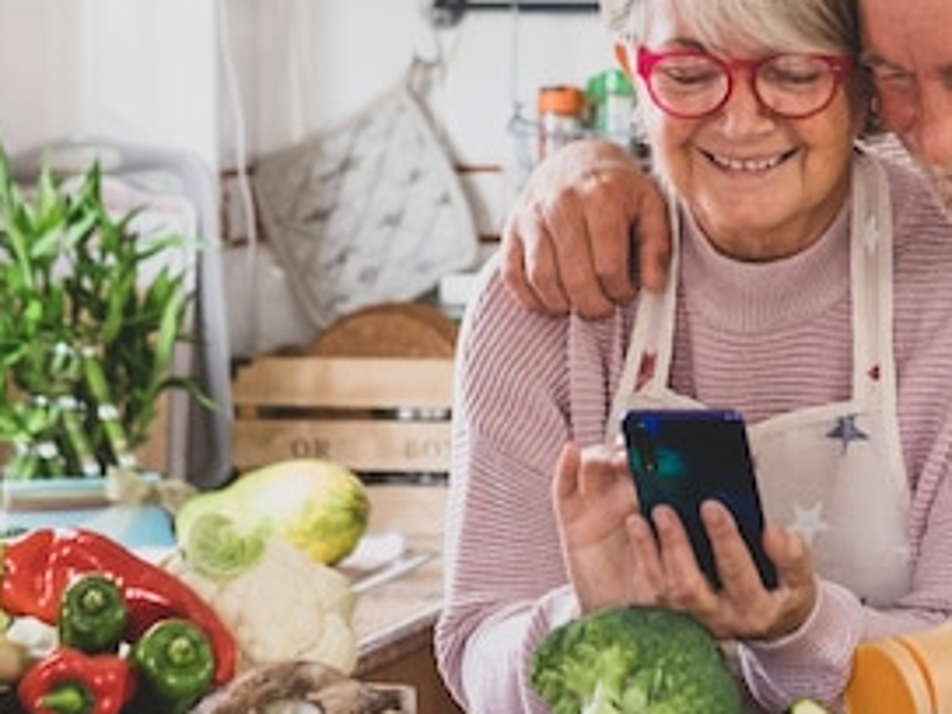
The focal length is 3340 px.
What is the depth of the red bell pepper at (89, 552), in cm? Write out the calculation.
Opposite edges: (0, 565), (238, 643)
True size ≈ 17.2 cm
Size in the image = sqrt((238 - 0)^2 + (643 - 565)^2) = 250 px
Distance from the camera = focal length * true size / size in the image = 3340 * 17.2 / 250 = 229.8 cm
